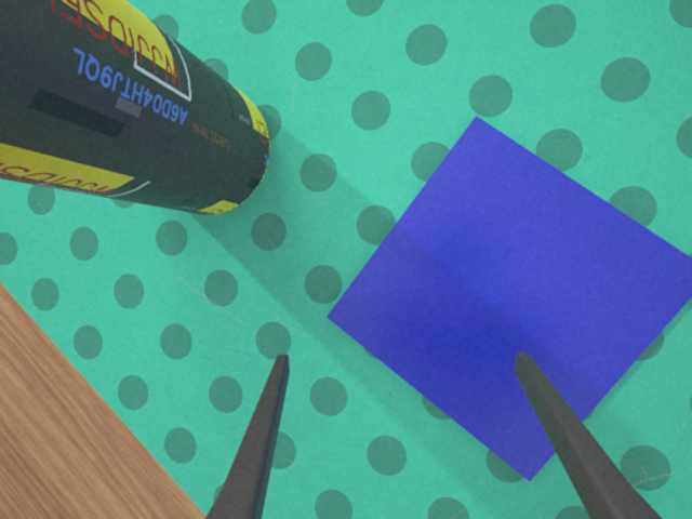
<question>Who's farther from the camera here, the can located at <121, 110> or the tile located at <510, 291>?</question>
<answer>The tile lies farther out.</answer>
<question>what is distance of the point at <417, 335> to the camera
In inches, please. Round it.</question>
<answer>Close to 7 in.</answer>
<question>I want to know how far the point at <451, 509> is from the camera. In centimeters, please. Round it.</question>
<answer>It's about 17 cm away.</answer>
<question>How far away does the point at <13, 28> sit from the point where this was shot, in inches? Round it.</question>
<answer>That's 3 in.</answer>
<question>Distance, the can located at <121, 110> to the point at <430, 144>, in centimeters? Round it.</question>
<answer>It comes to 11 cm.</answer>
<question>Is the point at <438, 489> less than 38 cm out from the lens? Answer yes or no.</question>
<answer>yes</answer>
